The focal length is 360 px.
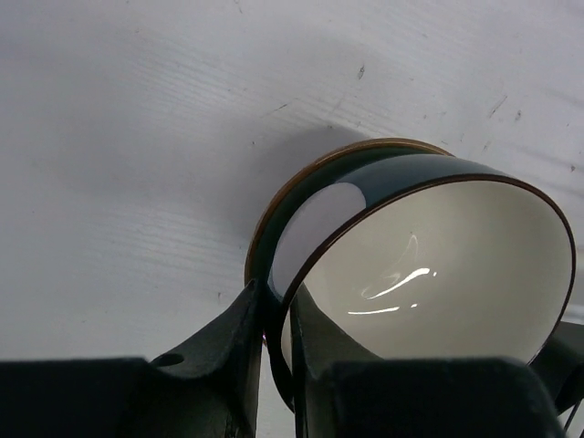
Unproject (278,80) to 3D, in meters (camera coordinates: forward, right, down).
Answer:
(0.187, -0.010, -0.074)

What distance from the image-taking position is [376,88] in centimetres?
19.4

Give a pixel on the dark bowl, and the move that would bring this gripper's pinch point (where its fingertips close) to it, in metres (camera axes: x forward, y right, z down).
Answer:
(438, 265), offset (0.025, 0.077, -0.003)

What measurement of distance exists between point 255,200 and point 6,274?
0.470 ft

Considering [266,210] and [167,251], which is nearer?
[266,210]

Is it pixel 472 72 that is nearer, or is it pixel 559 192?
pixel 472 72

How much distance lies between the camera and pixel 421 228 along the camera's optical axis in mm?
169

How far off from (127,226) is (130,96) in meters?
0.069

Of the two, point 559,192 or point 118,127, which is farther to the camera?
point 559,192

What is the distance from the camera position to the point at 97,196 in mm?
190

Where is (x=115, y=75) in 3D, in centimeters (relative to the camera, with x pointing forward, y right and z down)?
(17.5, -9.1, -7.3)

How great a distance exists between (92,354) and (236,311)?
16.6 centimetres

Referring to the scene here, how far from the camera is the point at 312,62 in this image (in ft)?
0.612

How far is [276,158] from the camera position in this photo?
0.648 ft

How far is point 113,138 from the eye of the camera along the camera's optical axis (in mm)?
183

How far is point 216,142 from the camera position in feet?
0.627

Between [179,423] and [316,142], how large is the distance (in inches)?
6.67

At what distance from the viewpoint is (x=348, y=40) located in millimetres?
186
